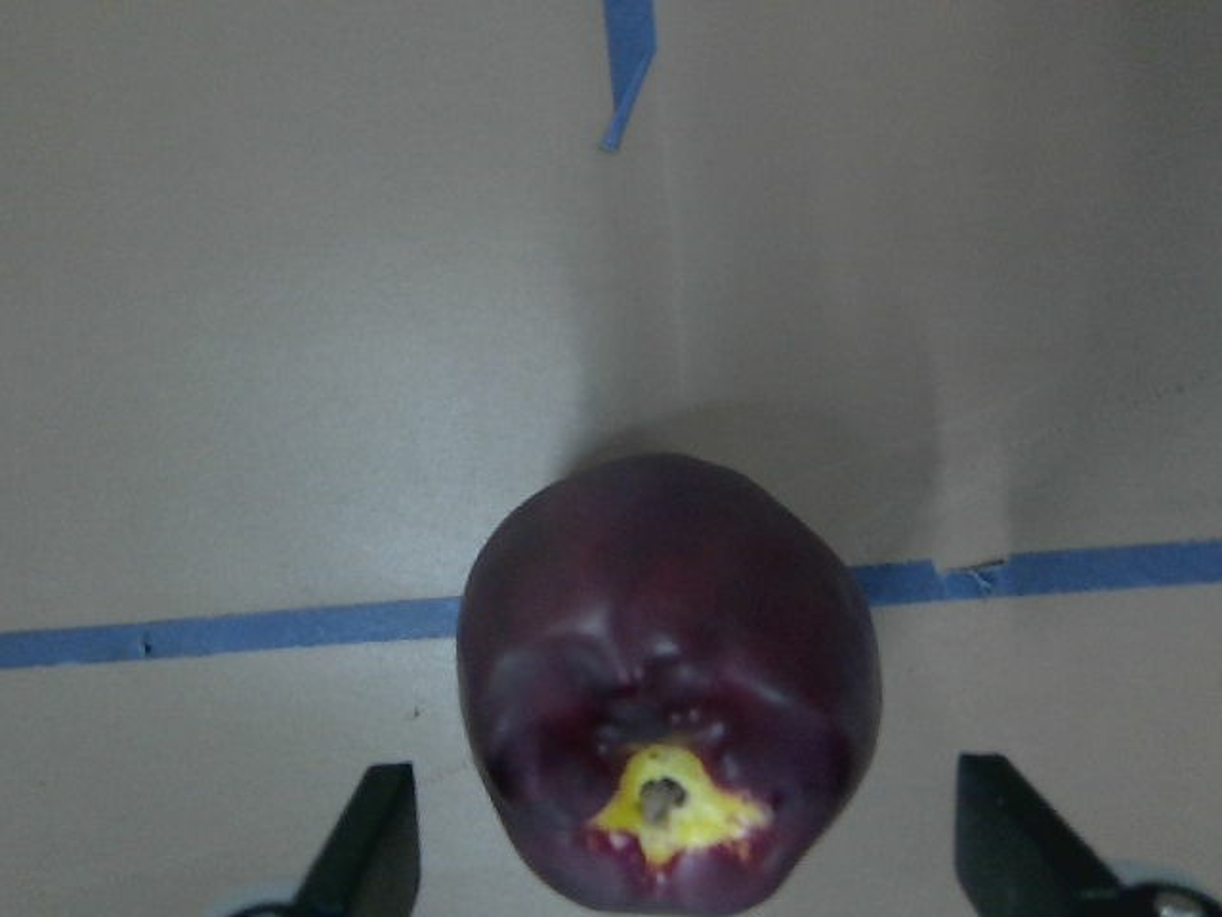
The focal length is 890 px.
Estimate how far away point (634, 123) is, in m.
0.181
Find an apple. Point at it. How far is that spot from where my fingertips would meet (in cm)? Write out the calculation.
Where the fingertips would meet: at (680, 778), depth ≈ 16.0 cm
Apple: at (673, 692), depth ≈ 12.6 cm
Ahead = object depth - fingertip depth = 12.6 - 16.0 = -3.4 cm
Right of the fingertips ≈ -0.4 cm
Down from the fingertips ≈ -2.5 cm
Distance = sqrt(ahead^2 + right^2 + down^2) = sqrt((-3.4)^2 + (-0.4)^2 + (-2.5)^2) = 4.2 cm
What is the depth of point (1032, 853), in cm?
11.8
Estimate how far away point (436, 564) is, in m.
0.207
